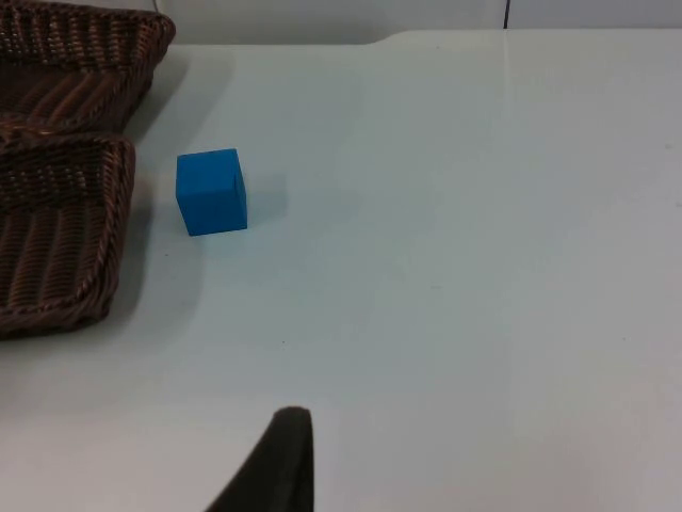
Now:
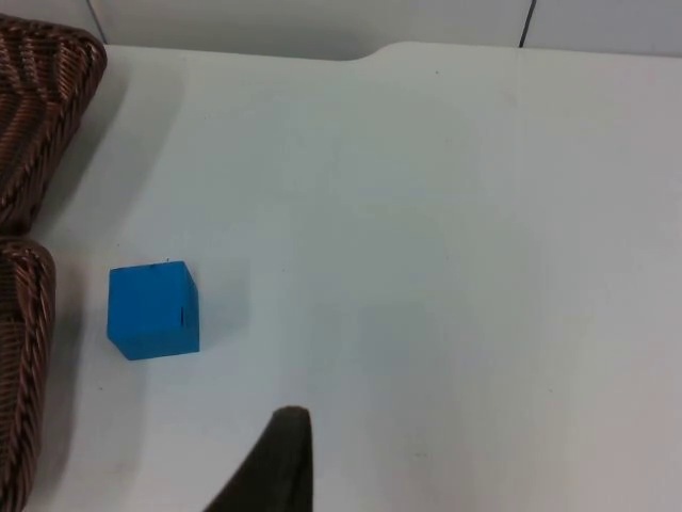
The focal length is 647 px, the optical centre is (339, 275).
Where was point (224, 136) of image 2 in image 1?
[265, 94]
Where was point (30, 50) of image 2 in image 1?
[115, 32]
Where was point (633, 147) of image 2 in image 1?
[603, 86]
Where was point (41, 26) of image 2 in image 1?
[125, 11]
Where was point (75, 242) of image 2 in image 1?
[145, 164]
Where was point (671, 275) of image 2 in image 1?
[642, 164]
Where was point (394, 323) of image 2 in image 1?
[409, 205]
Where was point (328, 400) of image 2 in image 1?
[355, 256]
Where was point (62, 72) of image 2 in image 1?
[139, 46]
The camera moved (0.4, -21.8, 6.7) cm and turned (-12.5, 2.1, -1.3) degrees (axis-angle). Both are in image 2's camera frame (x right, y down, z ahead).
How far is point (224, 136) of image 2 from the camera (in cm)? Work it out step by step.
Same point in image 1: (265, 94)
Lens distortion: small
Without the rotation = (265, 94) rotated by (12.5, -2.1, 1.3) degrees = (239, -74)
Parallax in y = -74 − 136 = -210 px
Pixels from centre = -74 − 275 = -349 px
Depth = (focal length × move down − pixels from centre × move ahead) ÷ parallax = (647 × (-21.8) − (-349) × 6.7) ÷ (-210) = (-14104.6 − (-2338.3)) ÷ (-210) = -11766.3 ÷ (-210) = 56.0 cm
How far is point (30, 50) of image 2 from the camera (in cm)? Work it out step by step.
Same point in image 1: (115, 32)
Lens distortion: small
Without the rotation = (115, 32) rotated by (12.5, -2.1, 1.3) degrees = (67, -158)
Parallax in y = -158 − 50 = -208 px
Pixels from centre = -158 − 275 = -433 px
Depth = (focal length × move down − pixels from centre × move ahead) ÷ parallax = (647 × (-21.8) − (-433) × 6.7) ÷ (-208) = (-14104.6 − (-2901.1)) ÷ (-208) = -11203.5 ÷ (-208) = 53.9 cm
